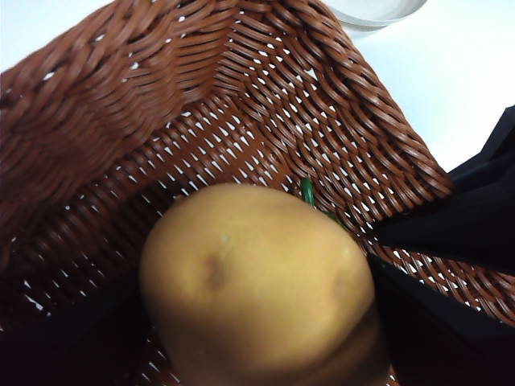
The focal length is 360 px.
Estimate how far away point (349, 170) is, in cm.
21.1
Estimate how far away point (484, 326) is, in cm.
8.2
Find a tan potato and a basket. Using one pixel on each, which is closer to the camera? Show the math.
Tan potato: pixel (258, 287), depth ~ 8.6 cm
Basket: pixel (162, 100), depth ~ 19.3 cm
Compare the depths: 8.6 < 19.3
Closer: tan potato
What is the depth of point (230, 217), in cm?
9.6
